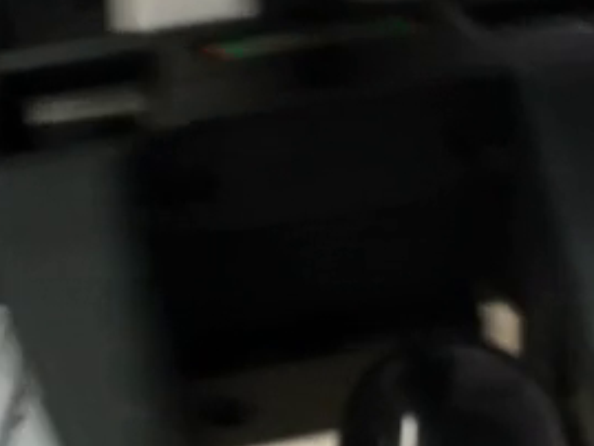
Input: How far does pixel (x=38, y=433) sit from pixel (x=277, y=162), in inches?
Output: 12.5 inches.
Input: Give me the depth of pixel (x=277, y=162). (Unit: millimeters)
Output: 153 millimeters.
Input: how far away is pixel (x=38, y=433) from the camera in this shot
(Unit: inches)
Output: 17.3 inches.
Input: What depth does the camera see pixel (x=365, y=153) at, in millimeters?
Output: 154 millimeters.
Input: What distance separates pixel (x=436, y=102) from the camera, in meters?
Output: 0.150 meters.
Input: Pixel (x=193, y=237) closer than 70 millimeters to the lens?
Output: Nope.
